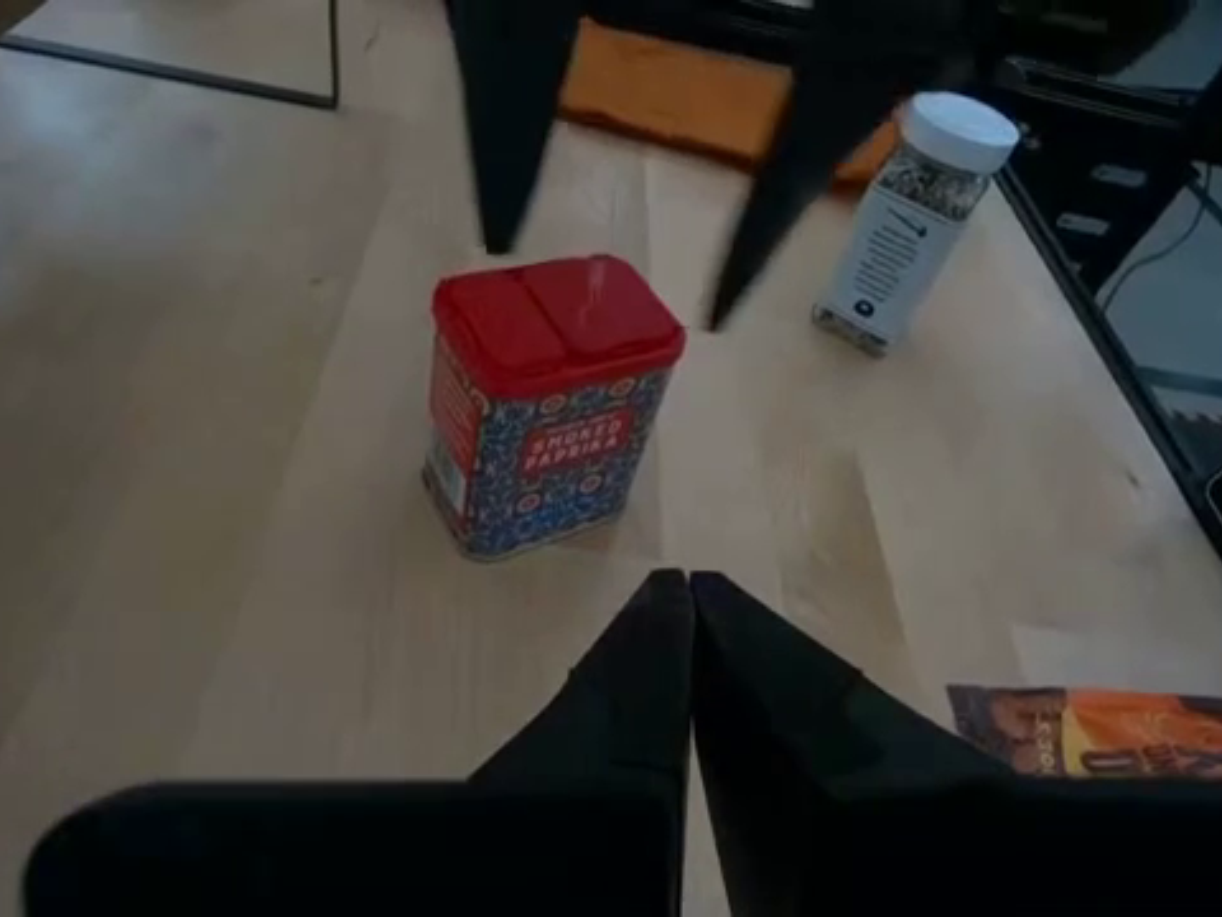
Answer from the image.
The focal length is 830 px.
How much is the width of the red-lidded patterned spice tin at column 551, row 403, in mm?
I'd say 68 millimeters.
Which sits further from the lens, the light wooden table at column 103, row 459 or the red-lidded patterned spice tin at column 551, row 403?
The light wooden table is the more distant one.
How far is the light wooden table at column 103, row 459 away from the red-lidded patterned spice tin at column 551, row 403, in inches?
About 6.1 inches apart.
